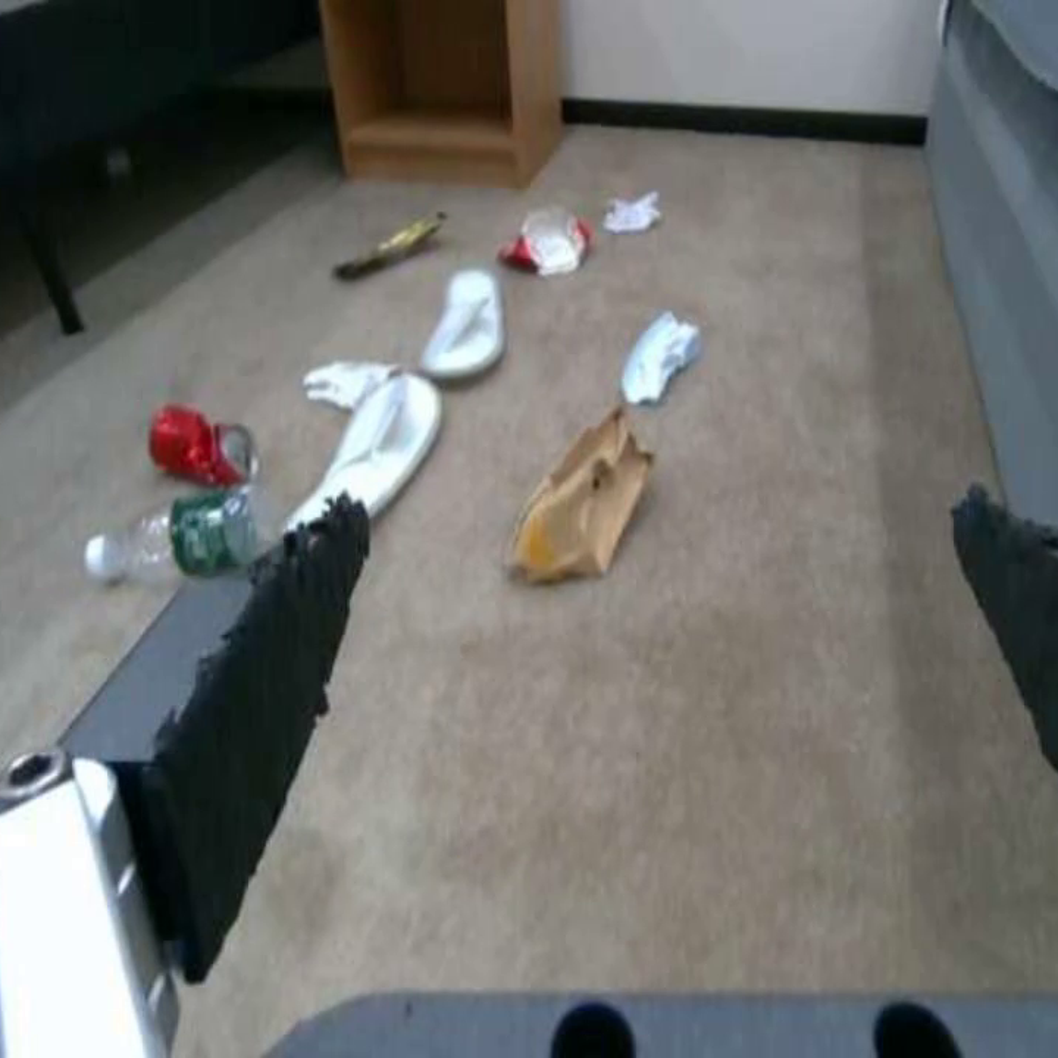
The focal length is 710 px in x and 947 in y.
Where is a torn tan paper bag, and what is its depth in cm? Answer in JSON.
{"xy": [573, 519], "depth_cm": 68.2}
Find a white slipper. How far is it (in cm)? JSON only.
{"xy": [466, 343], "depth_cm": 95.9}
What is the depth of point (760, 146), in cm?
160.4
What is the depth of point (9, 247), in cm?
129.3
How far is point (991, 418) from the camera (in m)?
0.82
